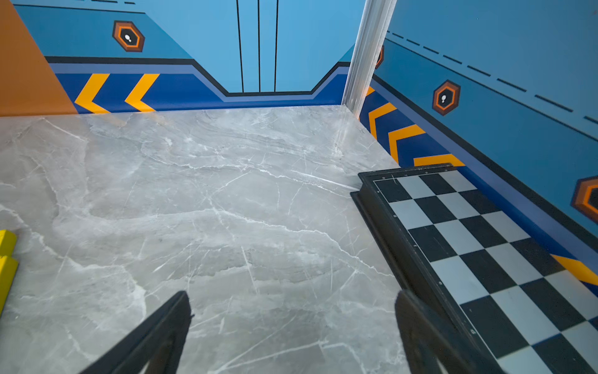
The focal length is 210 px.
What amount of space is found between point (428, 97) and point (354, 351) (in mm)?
361

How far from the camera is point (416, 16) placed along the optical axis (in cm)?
35.4

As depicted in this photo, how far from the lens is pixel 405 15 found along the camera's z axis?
374 mm

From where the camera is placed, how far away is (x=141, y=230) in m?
0.239

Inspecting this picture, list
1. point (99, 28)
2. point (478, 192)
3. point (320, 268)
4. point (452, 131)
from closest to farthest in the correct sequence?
point (320, 268)
point (478, 192)
point (452, 131)
point (99, 28)

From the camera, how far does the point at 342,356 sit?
178 millimetres

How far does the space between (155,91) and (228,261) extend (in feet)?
1.254

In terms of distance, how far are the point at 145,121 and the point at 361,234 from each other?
0.411 meters

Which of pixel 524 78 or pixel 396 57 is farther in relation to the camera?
pixel 396 57

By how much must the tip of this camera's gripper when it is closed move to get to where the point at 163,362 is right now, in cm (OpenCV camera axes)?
(-5.0, 1.4, -1.5)

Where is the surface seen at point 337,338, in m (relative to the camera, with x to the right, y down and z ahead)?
(0.040, 0.129, 0.187)

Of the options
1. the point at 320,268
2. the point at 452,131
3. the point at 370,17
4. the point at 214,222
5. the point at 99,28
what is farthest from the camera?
the point at 370,17

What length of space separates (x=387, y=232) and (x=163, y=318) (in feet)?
0.750

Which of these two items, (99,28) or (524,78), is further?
(99,28)

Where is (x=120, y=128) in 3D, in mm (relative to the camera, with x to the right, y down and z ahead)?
(-299, -87, 363)

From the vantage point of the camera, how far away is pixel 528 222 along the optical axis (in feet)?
0.800

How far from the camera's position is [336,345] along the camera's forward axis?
7.21 inches

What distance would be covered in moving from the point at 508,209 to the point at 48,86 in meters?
0.743

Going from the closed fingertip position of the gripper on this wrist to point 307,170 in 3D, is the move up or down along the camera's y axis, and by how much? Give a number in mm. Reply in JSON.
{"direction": "up", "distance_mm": 69}

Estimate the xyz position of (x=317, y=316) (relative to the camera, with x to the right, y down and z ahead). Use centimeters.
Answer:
(2.3, 11.7, 19.7)

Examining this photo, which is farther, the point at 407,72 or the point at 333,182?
the point at 407,72

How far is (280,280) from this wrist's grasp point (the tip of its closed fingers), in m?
0.129

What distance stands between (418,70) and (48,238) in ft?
1.807

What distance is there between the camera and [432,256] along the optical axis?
0.680ft

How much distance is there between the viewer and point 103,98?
1.344 feet

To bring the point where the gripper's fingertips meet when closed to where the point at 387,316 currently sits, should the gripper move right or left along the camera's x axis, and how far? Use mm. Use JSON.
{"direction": "right", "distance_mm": 91}

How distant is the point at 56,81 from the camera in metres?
0.373
